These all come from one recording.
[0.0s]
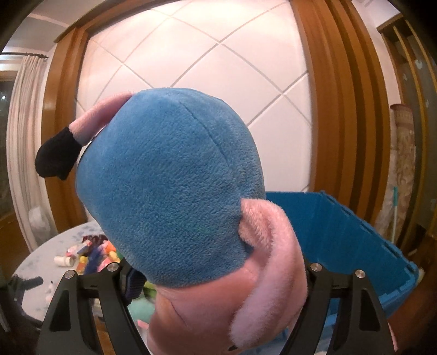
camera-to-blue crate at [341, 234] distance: 41.5cm
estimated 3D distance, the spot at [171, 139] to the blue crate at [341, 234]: 57.9cm
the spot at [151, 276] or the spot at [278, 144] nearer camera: the spot at [151, 276]
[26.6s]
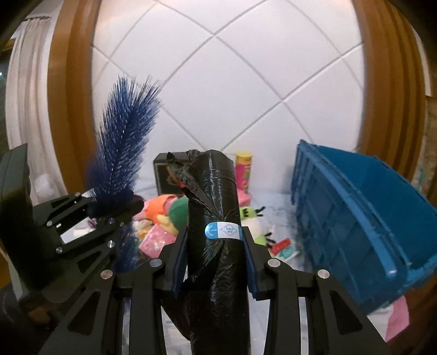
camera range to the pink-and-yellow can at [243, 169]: 68.3cm
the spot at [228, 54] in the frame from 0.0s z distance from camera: 65.5cm
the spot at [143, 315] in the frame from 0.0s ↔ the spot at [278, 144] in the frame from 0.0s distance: 85.1cm
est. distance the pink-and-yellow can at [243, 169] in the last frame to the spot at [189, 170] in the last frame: 56.8cm
